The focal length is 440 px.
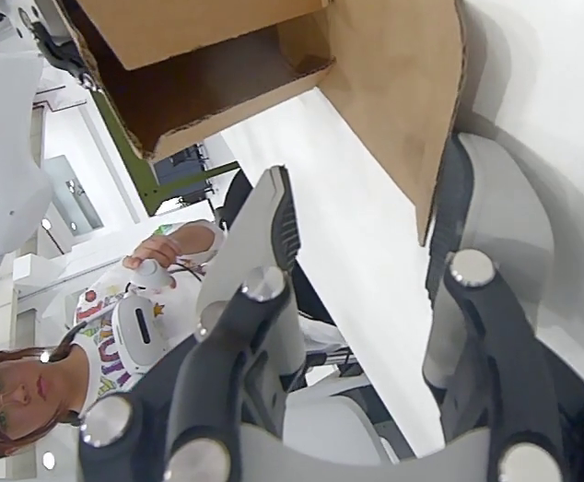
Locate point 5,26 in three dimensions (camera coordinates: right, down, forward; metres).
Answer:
(-0.207, -0.154, 0.327)

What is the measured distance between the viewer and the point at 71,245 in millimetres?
6424

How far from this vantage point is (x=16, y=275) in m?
6.068

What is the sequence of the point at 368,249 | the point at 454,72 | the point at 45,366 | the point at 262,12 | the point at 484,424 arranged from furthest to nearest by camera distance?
the point at 45,366
the point at 368,249
the point at 262,12
the point at 454,72
the point at 484,424

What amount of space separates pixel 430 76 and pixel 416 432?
285 millimetres

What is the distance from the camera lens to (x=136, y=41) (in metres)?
0.130

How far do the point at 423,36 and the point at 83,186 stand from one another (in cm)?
662.4

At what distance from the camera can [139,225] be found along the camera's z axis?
20.727ft

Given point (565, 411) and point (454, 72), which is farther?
point (454, 72)

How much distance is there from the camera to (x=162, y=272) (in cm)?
99.4

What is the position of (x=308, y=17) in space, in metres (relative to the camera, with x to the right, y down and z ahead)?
(0.004, -0.086, 0.161)

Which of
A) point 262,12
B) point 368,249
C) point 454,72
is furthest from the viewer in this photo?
point 368,249

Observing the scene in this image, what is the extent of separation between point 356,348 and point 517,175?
32.6 cm

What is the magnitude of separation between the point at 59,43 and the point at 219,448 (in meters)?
0.217

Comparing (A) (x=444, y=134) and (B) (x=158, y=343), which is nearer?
(A) (x=444, y=134)

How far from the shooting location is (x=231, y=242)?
0.111 metres

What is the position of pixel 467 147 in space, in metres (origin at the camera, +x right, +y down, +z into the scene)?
(0.040, -0.021, 0.096)

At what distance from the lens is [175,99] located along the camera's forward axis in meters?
0.164

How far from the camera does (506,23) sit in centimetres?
7.6

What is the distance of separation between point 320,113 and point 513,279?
155mm

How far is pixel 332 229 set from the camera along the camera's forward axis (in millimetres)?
296

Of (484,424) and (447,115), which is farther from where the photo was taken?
(447,115)

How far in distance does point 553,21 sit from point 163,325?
0.990m
